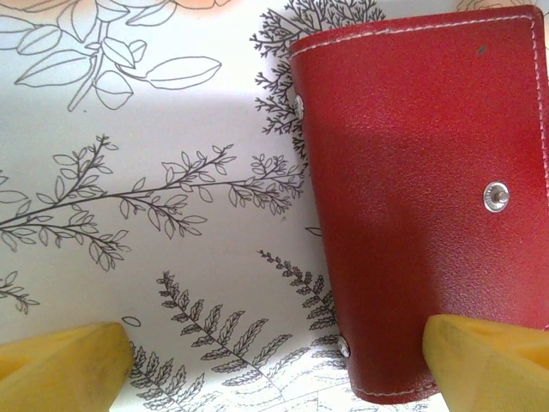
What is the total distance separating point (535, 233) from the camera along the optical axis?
9.9 cm

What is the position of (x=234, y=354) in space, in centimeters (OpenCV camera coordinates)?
(-1.3, 4.5, 10.1)

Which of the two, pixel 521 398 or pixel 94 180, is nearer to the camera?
pixel 521 398

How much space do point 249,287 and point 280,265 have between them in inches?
0.46

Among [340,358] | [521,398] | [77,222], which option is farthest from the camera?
[340,358]

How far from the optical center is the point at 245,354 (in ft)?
0.335

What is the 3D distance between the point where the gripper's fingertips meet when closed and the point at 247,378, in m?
0.023

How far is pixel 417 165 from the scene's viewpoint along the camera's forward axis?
90mm

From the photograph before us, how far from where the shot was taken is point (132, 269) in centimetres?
9.1

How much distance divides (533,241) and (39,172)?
13.9cm

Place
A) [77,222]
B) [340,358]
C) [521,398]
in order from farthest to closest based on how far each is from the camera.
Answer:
[340,358] > [77,222] > [521,398]

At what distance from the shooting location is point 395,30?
8.6cm

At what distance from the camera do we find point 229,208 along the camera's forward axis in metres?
0.098

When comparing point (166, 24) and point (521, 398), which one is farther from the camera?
point (166, 24)

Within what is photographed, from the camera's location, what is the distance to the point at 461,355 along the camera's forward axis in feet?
0.269

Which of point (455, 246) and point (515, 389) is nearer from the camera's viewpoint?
point (515, 389)

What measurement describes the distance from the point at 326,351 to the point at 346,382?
0.014 metres

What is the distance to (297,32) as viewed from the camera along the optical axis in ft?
0.326

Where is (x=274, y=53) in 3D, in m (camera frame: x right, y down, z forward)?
(-0.001, -0.045, 0.098)

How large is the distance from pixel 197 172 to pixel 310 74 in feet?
0.133

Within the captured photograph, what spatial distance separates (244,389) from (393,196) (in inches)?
2.89

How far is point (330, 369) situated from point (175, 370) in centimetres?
5.0

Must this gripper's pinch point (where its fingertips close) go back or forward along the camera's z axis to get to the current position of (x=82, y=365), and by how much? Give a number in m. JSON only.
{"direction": "back", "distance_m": 0.022}

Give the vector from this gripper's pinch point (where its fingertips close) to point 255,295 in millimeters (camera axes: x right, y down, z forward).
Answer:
(-9, -7, 8)

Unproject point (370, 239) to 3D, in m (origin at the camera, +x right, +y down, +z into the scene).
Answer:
(0.025, 0.009, 0.091)

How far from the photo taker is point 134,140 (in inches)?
3.52

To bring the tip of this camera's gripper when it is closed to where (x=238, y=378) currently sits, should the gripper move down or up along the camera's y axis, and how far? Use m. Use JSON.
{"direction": "down", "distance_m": 0.018}
